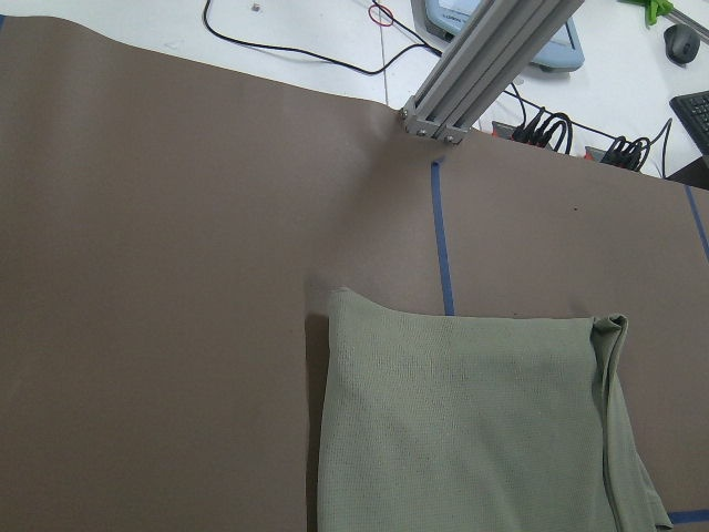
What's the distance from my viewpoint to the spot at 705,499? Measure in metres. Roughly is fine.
0.49 metres

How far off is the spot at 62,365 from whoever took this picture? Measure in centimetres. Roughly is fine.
34 centimetres

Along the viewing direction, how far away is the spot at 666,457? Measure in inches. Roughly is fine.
20 inches

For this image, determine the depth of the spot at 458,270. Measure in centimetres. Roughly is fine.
49 centimetres

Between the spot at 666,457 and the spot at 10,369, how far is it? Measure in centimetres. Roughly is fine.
56 centimetres

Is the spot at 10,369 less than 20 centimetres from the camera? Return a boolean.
False

